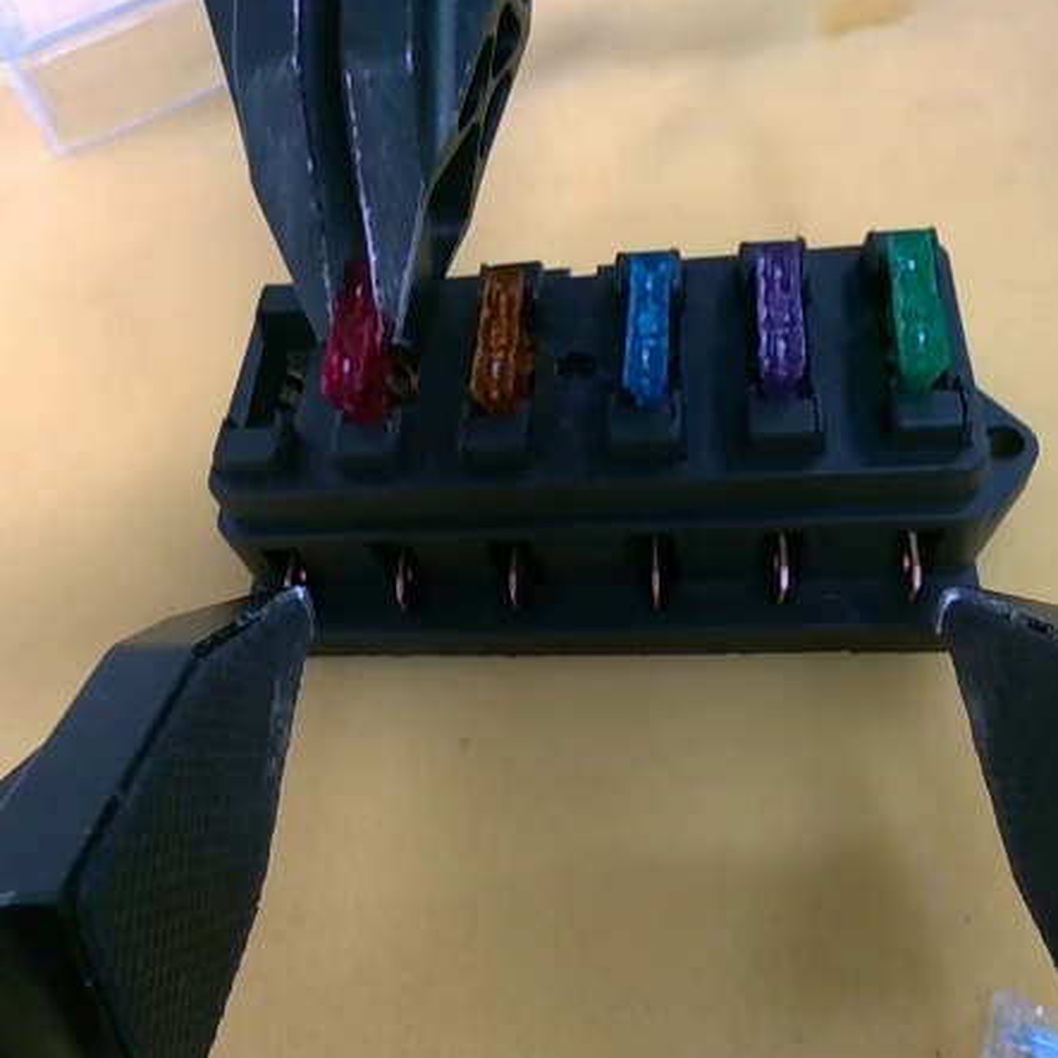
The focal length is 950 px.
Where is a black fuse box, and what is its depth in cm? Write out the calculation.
Location: (564, 524)
Edge pixels: (213, 466), (1031, 438)
Apparent size = sqrt((1031 - 213)^2 + (466 - 438)^2) = 818 px
Physical size: about 10.3 cm
Depth = focal length * physical size / apparent size = 950 * 10.3 / 818 = 12.0 cm
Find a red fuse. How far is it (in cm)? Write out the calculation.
Location: (357, 361)
Edge pixels: (353, 418), (365, 266)
Apparent size = sqrt((365 - 353)^2 + (418 - 266)^2) = 152 px
Physical size: about 1.9 cm
Depth = focal length * physical size / apparent size = 950 * 1.9 / 152 = 11.9 cm
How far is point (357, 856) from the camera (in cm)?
11.8
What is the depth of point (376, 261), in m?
0.11
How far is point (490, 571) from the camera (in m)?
0.12
